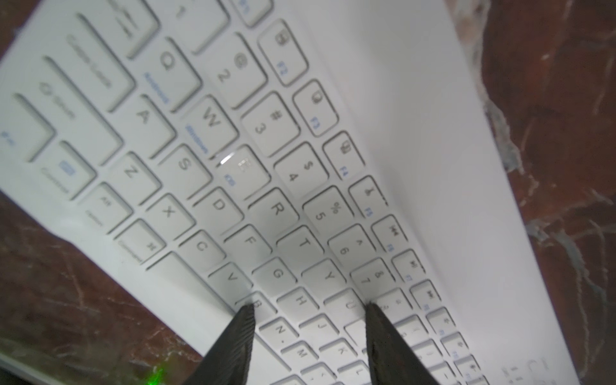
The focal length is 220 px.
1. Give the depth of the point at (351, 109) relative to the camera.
Roughly 6.6 cm.
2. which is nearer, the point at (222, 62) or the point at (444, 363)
The point at (222, 62).
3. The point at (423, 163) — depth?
Roughly 7.1 cm.
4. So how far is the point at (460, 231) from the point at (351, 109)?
Roughly 5.9 cm.
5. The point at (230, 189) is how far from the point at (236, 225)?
Roughly 1.4 cm.
